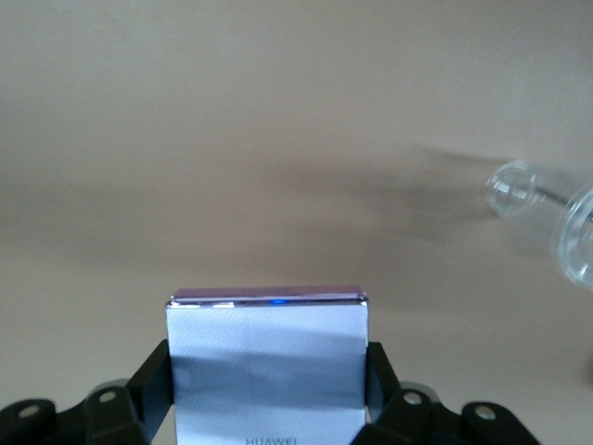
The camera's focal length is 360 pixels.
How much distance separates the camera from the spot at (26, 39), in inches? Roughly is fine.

13 in

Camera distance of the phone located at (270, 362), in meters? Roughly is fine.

0.14 m

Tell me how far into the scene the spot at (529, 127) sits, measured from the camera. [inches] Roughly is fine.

15 in

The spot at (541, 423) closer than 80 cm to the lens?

yes

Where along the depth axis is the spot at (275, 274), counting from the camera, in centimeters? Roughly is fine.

43 cm

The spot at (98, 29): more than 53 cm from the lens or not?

no

